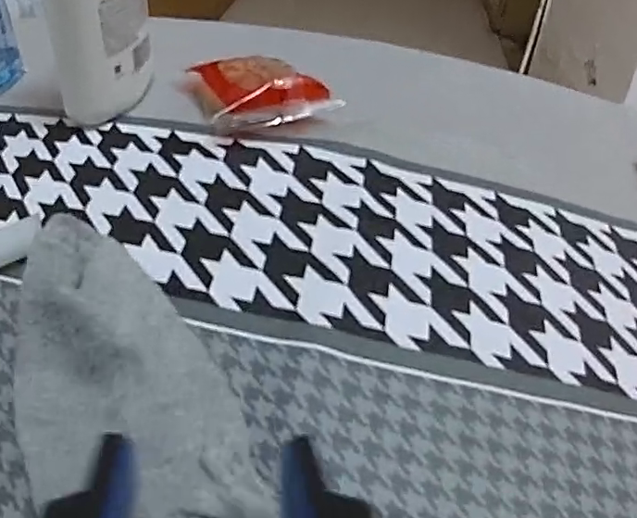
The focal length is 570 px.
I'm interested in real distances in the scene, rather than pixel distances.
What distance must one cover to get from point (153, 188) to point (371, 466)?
16.7 centimetres

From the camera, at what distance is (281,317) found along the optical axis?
8.67 inches

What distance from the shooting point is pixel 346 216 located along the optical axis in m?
0.266

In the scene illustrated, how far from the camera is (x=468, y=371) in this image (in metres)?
0.213

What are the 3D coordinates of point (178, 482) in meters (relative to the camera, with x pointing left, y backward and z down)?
(0.043, -0.167, 0.071)

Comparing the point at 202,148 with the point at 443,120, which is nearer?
the point at 202,148

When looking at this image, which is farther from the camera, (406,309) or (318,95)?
(318,95)

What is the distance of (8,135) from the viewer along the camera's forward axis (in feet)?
0.966

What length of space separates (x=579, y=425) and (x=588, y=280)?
85mm

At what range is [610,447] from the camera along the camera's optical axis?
195 millimetres

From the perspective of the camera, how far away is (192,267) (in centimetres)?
23.4

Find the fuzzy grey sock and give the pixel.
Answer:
(113, 407)

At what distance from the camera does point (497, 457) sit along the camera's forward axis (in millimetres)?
188

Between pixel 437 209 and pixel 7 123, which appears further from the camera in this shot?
pixel 7 123

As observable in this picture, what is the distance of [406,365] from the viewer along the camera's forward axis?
0.212 meters

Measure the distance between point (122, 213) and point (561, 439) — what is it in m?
0.214

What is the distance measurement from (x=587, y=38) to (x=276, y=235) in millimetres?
1493

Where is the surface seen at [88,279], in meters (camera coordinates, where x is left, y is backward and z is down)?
(0.090, -0.210, 0.007)
